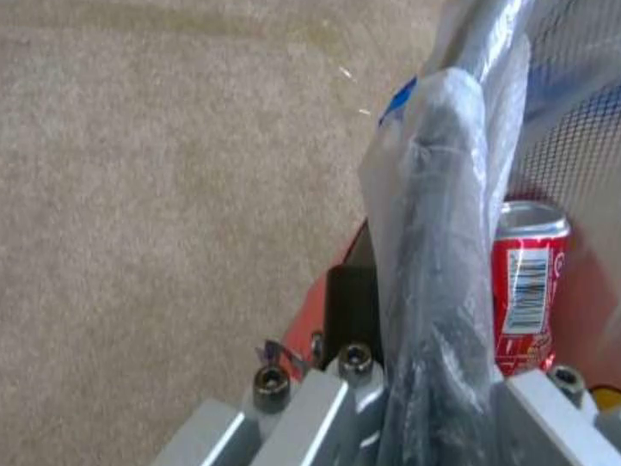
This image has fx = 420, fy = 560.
Which of the spot at (246, 104) and the spot at (151, 364) is at the greater distance from the camera?
the spot at (246, 104)

Which of the spot at (90, 95) and the spot at (174, 390) is at the greater distance from the camera?
the spot at (90, 95)

From the camera, how far is the spot at (295, 203)? No need to be exact. Don't use digits.
fifty-three centimetres

Depth estimate for the spot at (181, 83), please. No need to be exact. Don't use digits.
fifty-six centimetres

Work out how far the spot at (164, 149) is from the camera's viewpoint. No need to be exact. Don't use digits.
fifty-one centimetres

In the actual world, the spot at (181, 83) is how far from the spot at (246, 104)? No need to be exact. Don't use digits.
eight centimetres

